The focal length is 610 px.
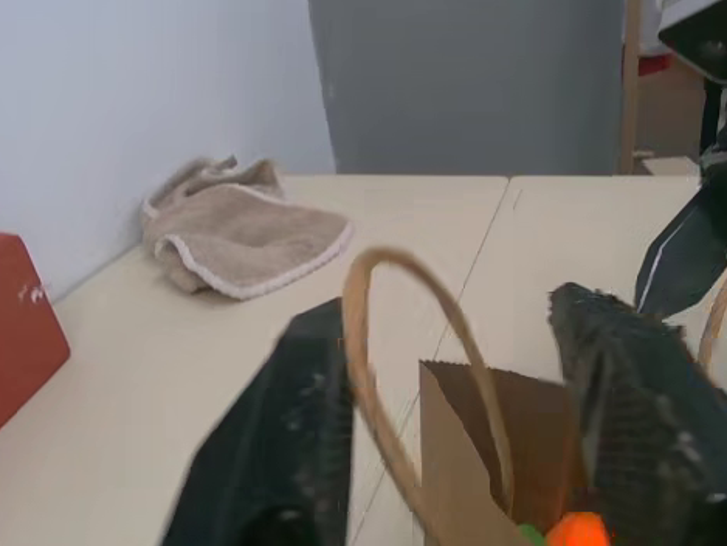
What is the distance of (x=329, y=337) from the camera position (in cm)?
8.3

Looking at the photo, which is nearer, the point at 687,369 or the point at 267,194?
the point at 687,369

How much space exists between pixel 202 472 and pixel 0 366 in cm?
46.1

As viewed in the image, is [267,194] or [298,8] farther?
[298,8]

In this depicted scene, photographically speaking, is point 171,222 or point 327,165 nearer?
point 171,222

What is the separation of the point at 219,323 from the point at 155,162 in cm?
26.6

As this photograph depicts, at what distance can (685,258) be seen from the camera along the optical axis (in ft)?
0.714

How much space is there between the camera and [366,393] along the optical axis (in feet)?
0.267

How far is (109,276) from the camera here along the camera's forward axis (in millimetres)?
643

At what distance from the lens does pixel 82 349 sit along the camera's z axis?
0.534 meters

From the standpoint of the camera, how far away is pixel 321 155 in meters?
1.031

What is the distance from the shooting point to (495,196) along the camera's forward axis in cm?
64.8

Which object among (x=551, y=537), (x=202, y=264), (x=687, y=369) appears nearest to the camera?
(x=687, y=369)

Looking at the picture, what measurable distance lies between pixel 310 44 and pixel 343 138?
165 millimetres

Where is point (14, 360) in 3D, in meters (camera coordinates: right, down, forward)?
(-0.256, 0.065, 0.472)

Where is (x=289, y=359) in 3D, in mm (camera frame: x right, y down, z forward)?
(-9, 11, 79)

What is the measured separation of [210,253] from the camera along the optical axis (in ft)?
1.894

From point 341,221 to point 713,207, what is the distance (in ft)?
1.454

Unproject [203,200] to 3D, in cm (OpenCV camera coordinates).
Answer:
(-16.1, -7.4, 63.9)

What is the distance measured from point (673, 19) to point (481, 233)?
1.297 feet

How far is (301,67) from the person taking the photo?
940 millimetres

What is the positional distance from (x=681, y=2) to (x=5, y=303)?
0.468m

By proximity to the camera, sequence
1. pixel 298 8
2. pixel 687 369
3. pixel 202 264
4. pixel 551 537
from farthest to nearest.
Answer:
pixel 298 8 → pixel 202 264 → pixel 551 537 → pixel 687 369
